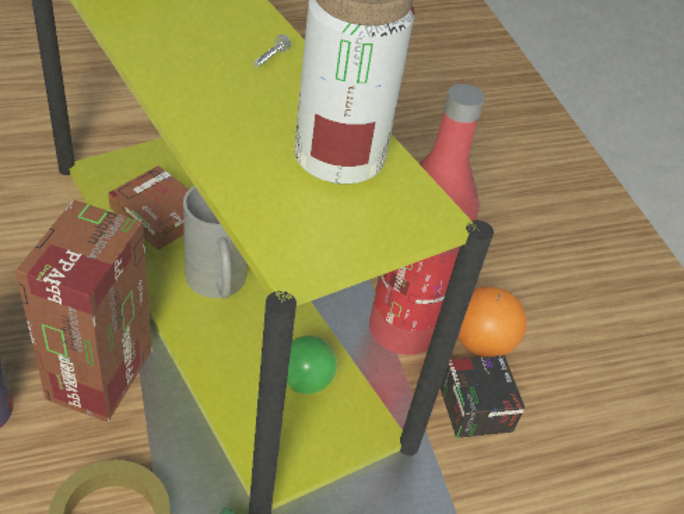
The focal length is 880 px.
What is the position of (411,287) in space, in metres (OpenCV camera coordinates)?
(0.067, 0.030, 0.848)

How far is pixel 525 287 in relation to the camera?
1010 millimetres

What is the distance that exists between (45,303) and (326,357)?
26.3 cm

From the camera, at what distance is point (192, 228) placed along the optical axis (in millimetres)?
868

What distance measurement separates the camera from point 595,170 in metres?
1.172

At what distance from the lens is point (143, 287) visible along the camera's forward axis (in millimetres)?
805

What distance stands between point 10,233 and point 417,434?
20.03 inches

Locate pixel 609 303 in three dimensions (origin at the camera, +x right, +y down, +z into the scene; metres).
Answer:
(0.301, 0.052, 1.009)

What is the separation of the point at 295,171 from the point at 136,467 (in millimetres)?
310

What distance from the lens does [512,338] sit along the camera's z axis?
893 mm

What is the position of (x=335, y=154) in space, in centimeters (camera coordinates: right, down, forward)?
(-0.5, -7.2, 62.4)

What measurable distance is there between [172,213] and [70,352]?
0.257m

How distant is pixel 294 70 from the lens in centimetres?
74.3

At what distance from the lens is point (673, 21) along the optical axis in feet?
8.919

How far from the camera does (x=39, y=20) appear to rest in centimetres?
89.9

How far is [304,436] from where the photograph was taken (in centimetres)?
82.6
